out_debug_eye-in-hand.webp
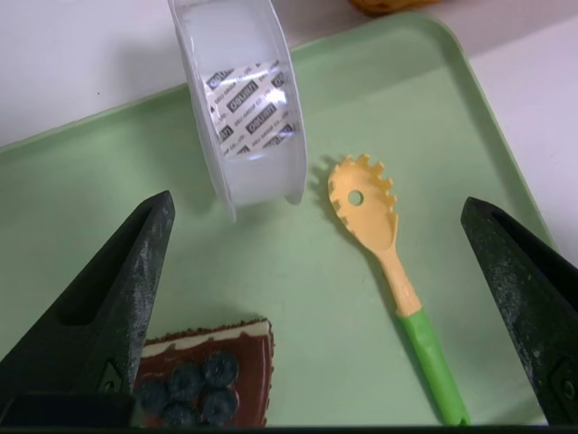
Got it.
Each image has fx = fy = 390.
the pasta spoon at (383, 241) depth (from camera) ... 23.4 cm
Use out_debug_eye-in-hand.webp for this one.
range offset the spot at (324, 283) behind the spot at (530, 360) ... 14.7 cm
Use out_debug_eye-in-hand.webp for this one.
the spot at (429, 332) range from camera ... 22.8 cm
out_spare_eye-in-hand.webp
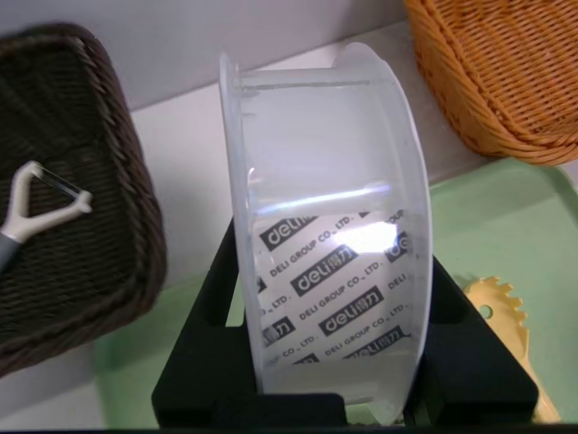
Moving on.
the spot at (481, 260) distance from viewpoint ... 29.3 cm
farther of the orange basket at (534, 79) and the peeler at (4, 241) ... the orange basket
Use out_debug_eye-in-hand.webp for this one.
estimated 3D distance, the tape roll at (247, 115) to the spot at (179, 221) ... 10.5 cm
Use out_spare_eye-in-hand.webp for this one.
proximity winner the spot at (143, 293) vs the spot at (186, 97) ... the spot at (143, 293)
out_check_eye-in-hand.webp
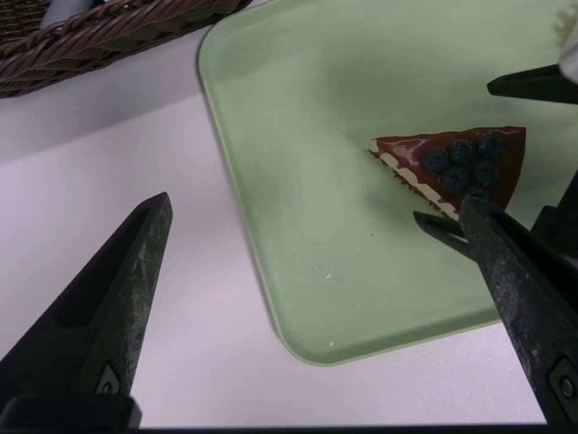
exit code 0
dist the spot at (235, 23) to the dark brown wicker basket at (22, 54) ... 14.8 cm
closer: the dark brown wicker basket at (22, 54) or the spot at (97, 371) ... the spot at (97, 371)
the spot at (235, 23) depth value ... 29.6 cm
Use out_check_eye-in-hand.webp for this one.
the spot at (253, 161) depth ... 30.0 cm
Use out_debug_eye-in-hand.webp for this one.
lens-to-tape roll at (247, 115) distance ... 14.7 cm
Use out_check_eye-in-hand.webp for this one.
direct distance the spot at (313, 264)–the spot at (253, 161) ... 9.1 cm
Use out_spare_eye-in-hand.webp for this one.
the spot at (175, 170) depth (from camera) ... 33.4 cm
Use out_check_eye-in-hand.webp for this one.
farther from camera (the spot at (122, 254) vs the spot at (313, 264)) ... the spot at (313, 264)
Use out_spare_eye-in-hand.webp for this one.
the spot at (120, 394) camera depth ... 27.4 cm
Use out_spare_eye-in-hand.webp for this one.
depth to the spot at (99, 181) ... 31.5 cm
